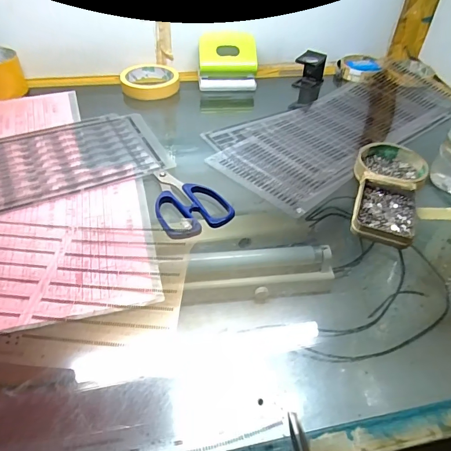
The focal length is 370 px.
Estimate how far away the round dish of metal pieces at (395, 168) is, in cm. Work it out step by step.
Opposite edges: (355, 161), (429, 170)
Physical size ≈ 9.3 cm
Size in pixels = √((429 - 355)² + (170 - 161)²) = 75 px
Distance from the camera = focal length · physical size / size in pixels = 370 · 9.3 / 75 = 45.9 cm
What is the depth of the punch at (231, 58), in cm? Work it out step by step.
Opposite edges: (228, 30), (228, 91)
Physical size ≈ 10.4 cm
Size in pixels = 91 - 30 = 61 px
Distance from the camera = focal length · physical size / size in pixels = 370 · 10.4 / 61 = 63.1 cm
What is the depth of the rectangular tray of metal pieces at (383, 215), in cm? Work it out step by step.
Opposite edges: (393, 179), (377, 242)
Physical size ≈ 7.2 cm
Size in pixels = √((393 - 377)² + (242 - 179)²) = 65 px
Distance from the camera = focal length · physical size / size in pixels = 370 · 7.2 / 65 = 41.0 cm
